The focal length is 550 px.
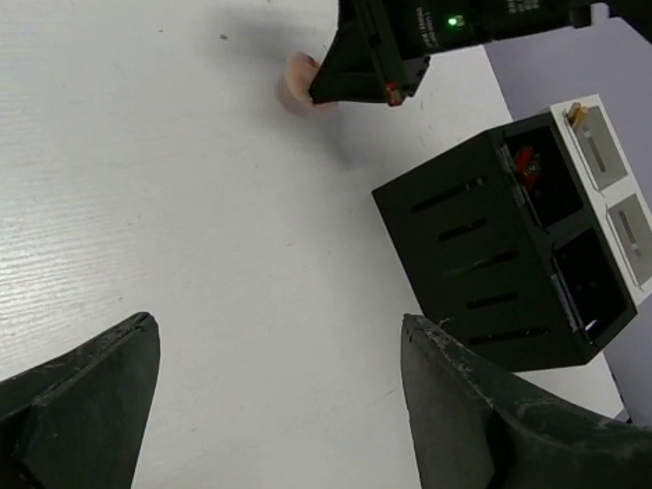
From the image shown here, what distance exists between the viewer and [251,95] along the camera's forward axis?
45.5 centimetres

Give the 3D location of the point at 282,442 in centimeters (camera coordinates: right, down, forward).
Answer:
(-3.1, 14.1, 38.2)

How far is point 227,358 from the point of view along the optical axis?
14.76 inches

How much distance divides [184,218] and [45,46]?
0.145 metres

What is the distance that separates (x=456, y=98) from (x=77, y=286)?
1.550ft

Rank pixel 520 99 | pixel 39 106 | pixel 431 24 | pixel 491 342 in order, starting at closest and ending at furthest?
pixel 39 106 < pixel 431 24 < pixel 491 342 < pixel 520 99

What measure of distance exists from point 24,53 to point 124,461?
0.325m

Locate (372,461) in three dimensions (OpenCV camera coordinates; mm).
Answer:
(36, 171, 425)

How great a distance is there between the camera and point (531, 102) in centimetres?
73.8

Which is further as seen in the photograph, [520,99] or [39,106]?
[520,99]

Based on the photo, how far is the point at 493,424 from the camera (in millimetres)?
78

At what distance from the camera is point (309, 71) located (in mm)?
469

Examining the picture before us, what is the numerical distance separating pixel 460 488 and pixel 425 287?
0.407 m

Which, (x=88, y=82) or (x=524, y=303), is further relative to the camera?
(x=524, y=303)

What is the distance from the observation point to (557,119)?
1.585 feet

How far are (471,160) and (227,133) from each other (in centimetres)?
19.0

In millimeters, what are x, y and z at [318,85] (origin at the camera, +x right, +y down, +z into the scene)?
(-7, -129, 449)

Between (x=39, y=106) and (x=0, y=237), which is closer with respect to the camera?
(x=0, y=237)

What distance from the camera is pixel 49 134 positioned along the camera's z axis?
1.125 feet

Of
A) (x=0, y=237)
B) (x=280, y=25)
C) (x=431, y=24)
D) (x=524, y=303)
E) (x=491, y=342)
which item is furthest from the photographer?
(x=280, y=25)

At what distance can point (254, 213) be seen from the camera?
0.423 meters

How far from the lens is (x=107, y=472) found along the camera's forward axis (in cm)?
10.8

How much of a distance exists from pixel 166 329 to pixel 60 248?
0.274 feet
